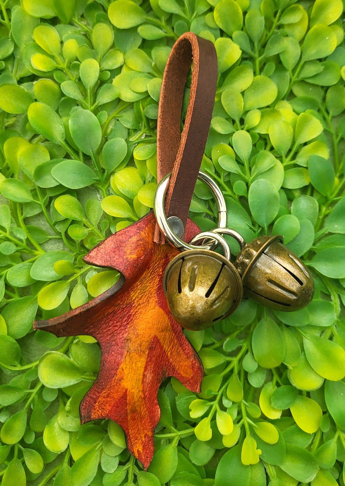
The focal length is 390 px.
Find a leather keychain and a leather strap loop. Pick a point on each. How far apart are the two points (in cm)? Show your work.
Leather keychain: pixel (141, 271), depth ≈ 15.5 cm
Leather strap loop: pixel (195, 121), depth ≈ 15.1 cm
Difference in the image plane ≈ 6.2 cm
Depth difference = 15.5 − 15.1 = 0.4 cm
Total distance = √(difference in the image plane² + depth difference²) = √(6.2² + 0.4²) = 6.2 cm
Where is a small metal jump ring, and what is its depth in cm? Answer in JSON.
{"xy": [166, 224], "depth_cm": 14.6}
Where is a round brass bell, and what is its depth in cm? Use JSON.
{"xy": [200, 288], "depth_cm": 13.2}
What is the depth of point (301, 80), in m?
0.17
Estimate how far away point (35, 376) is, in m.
0.16
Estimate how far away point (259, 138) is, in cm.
17.2
